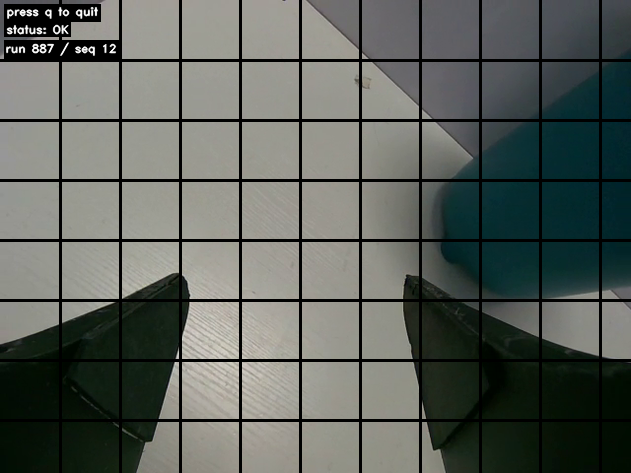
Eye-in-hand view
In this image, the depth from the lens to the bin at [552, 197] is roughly 37 centimeters.
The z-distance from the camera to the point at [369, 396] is 39 centimeters.
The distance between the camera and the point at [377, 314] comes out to 43 centimeters.
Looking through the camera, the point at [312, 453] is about 34 centimeters away.
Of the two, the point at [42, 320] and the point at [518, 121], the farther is the point at [518, 121].
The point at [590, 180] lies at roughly 34 centimeters from the camera.
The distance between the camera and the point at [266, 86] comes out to 46 centimeters.
